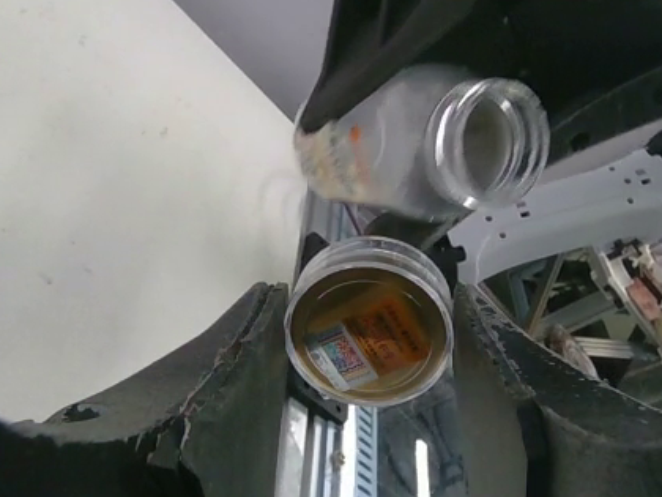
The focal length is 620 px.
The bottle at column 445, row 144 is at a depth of 176 millimeters.
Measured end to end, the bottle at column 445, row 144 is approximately 84 millimeters.
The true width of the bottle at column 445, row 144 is 49 millimeters.
